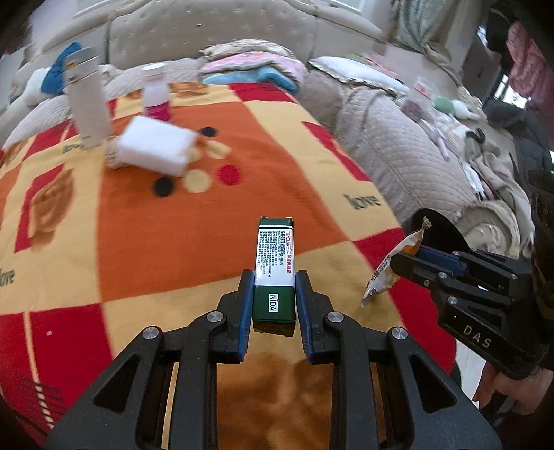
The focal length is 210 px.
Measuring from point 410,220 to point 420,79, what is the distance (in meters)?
1.074

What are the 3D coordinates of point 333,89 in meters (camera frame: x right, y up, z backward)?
(0.332, 0.765, -0.987)

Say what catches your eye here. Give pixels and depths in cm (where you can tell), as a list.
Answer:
- pink-labelled bottle [157, 95]: 24.3 cm
- white tissue pack [155, 148]: 19.4 cm
- quilted grey sofa [409, 152]: 71.8 cm
- white thermos [88, 100]

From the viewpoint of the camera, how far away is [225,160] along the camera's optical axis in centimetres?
25.4

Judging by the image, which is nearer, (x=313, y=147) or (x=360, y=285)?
(x=360, y=285)

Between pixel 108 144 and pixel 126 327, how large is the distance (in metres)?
0.219

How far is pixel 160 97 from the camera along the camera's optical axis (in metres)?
0.248

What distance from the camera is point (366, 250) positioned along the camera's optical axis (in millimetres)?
212

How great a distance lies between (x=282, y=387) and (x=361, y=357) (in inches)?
4.34

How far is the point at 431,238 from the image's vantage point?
343 millimetres

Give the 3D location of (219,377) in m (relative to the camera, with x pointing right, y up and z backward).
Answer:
(-0.041, -0.112, -0.125)

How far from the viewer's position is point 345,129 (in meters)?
1.028

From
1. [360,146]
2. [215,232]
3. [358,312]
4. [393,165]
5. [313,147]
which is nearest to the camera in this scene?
[358,312]

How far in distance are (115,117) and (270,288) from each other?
0.429 meters

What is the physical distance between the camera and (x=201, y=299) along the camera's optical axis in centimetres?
15.9

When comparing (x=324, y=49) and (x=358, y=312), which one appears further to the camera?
(x=324, y=49)

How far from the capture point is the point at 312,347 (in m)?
0.066

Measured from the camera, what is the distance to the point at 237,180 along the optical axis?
0.781 ft
